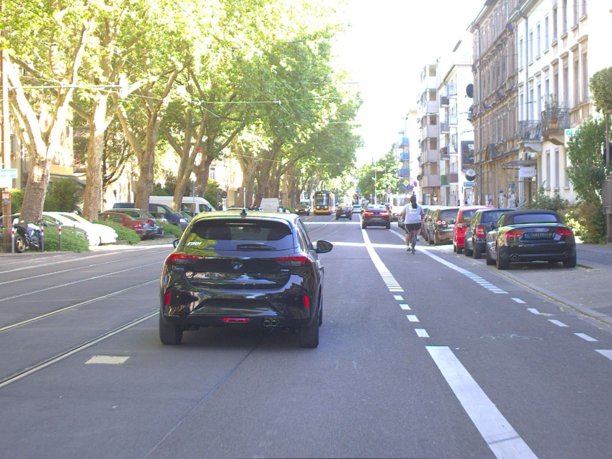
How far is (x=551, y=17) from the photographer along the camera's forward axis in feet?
223

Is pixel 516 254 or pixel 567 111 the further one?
pixel 567 111

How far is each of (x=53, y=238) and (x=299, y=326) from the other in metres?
34.0

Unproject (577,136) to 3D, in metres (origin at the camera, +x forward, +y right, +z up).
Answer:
(52.48, 10.90, 3.72)

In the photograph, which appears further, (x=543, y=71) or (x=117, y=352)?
(x=543, y=71)

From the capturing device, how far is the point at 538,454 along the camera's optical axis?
8070 mm

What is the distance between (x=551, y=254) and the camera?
98.9 feet

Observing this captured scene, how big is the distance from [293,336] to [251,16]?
45.2 meters

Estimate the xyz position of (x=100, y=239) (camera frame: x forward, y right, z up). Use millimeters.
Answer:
(49434, -7741, -368)

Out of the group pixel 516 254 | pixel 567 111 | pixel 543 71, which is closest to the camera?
pixel 516 254

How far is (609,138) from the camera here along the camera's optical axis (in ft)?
145

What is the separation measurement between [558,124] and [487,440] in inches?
2075

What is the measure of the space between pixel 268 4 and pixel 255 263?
153 ft

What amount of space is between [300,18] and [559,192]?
51.0ft

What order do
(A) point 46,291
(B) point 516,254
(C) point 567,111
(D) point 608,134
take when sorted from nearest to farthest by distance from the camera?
(A) point 46,291
(B) point 516,254
(D) point 608,134
(C) point 567,111

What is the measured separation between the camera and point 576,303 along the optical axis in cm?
2123

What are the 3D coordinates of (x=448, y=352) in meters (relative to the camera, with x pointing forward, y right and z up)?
(13.78, 1.50, -1.28)

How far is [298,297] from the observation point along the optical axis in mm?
13124

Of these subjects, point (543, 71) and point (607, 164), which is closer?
point (607, 164)

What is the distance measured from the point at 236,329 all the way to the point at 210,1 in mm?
37615

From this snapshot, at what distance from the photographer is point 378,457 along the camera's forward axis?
25.7 ft

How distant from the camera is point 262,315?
1282cm

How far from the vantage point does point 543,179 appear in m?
71.7
